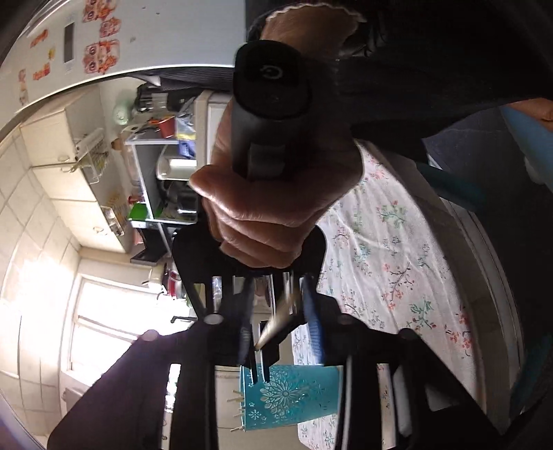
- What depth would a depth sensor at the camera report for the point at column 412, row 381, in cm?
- about 4.7 centimetres
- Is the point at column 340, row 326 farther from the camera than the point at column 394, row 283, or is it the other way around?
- the point at column 394, row 283
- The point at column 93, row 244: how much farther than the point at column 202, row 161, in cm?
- about 71.5 centimetres
